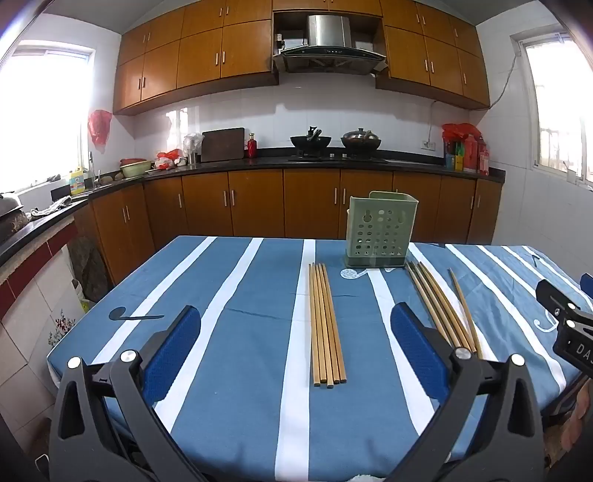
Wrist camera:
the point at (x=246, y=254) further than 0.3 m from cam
Yes.
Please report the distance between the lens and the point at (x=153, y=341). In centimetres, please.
7.0 cm.
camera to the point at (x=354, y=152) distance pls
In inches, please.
64.7 in.
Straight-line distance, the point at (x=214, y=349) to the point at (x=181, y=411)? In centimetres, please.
9.9 cm.
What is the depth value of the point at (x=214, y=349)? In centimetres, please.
25.3 cm.
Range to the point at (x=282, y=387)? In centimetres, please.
20.7 cm.
